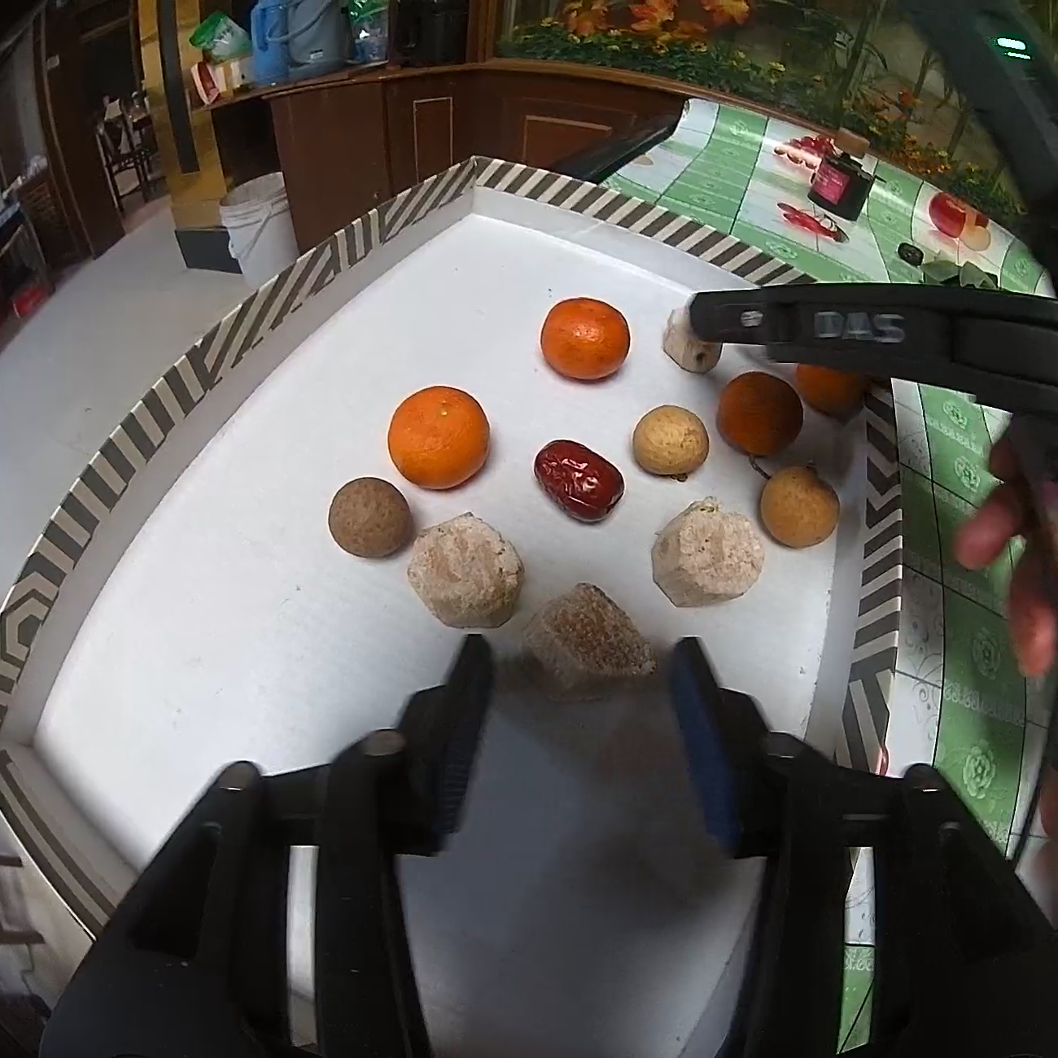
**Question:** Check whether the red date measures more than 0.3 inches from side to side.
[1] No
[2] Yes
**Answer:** [2] Yes

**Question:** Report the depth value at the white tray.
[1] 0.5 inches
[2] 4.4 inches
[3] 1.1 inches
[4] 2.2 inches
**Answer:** [2] 4.4 inches

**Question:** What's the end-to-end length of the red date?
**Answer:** 1.1 inches.

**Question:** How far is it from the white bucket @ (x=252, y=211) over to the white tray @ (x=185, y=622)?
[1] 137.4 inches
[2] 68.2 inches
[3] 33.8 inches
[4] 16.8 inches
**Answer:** [2] 68.2 inches

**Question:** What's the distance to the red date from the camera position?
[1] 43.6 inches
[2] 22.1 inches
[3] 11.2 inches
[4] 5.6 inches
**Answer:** [4] 5.6 inches

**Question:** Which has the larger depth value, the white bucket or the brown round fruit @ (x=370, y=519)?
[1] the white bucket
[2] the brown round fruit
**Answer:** [1] the white bucket

